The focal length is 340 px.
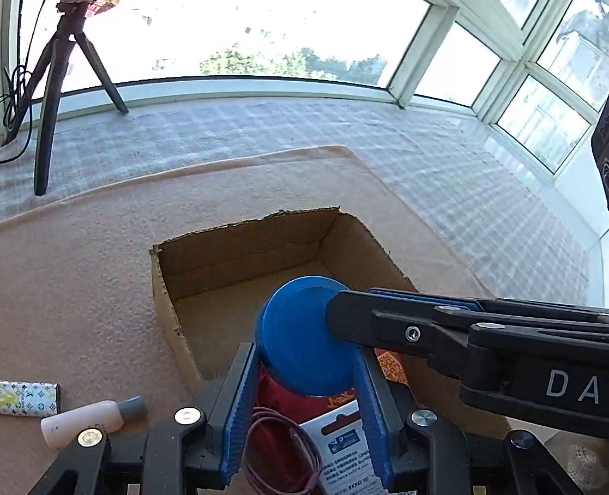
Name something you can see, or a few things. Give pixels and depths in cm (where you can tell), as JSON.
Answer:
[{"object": "white printed packet", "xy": [360, 491], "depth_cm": 14.9}, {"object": "pink bottle", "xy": [87, 424]}, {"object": "open cardboard box", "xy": [251, 241], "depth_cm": 25.4}, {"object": "patterned lighter", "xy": [11, 396]}]

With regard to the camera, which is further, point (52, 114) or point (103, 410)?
point (52, 114)

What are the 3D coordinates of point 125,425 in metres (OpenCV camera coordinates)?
(-0.116, 0.112, 0.171)

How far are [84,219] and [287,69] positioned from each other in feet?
1.681

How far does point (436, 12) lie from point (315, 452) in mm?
936

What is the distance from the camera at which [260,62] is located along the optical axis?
22.19 inches

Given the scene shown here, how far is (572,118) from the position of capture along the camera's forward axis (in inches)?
41.29

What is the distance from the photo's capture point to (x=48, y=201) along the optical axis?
0.263m

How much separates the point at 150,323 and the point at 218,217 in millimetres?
133

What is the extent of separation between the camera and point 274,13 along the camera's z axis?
0.495m

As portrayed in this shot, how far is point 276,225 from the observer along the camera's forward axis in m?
0.259

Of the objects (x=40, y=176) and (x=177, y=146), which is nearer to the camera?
(x=40, y=176)

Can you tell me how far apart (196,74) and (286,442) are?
55.4 cm

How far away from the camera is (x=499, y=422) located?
0.195 m

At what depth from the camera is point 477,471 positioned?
0.059 meters

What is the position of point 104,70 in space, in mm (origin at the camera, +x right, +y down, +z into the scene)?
(-244, -220, 317)

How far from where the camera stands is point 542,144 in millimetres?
1194

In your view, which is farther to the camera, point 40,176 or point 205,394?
point 40,176
